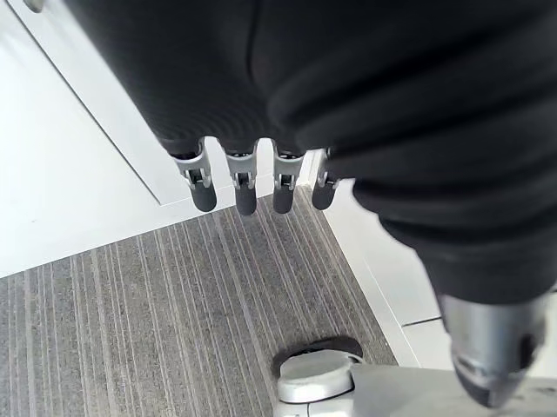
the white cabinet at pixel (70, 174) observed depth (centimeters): 40.0
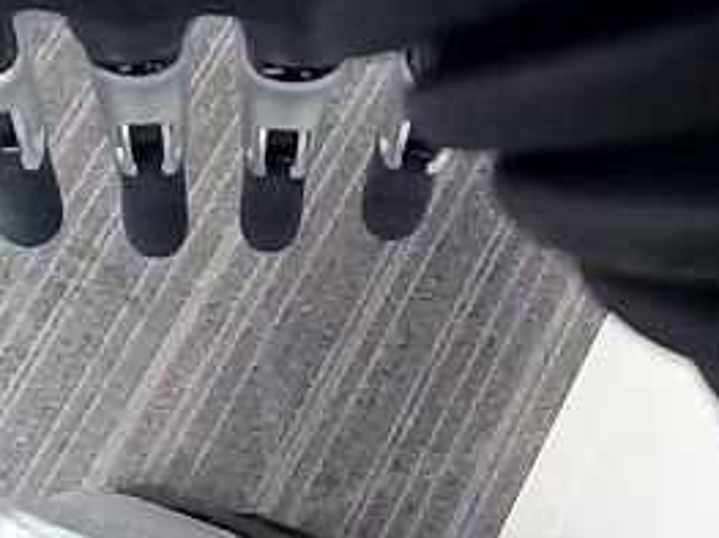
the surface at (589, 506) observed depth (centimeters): 51.8
